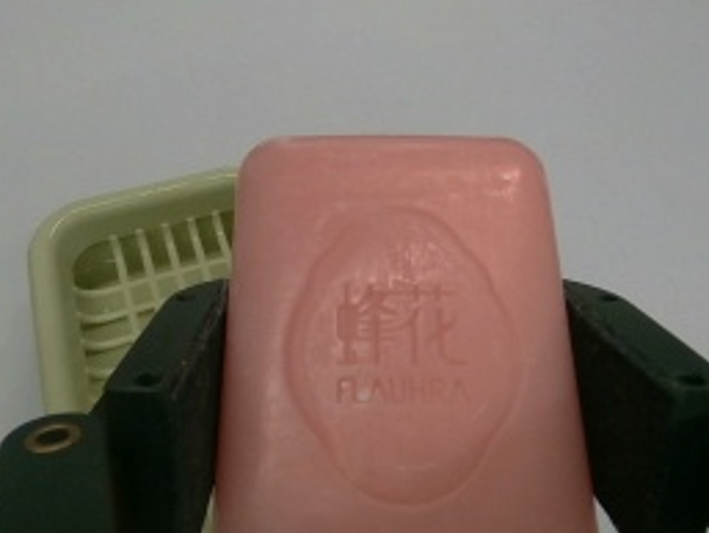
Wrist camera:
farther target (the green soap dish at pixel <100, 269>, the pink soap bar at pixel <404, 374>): green soap dish
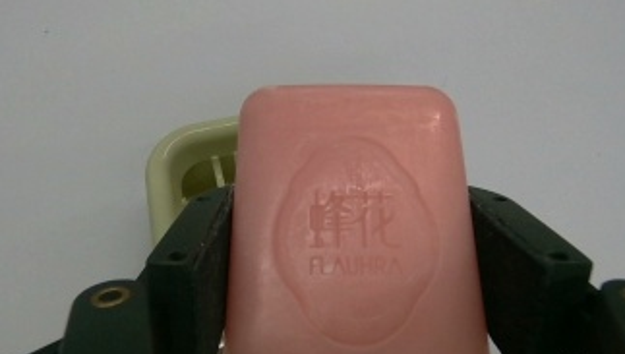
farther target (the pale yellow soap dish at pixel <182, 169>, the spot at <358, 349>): pale yellow soap dish at pixel <182, 169>
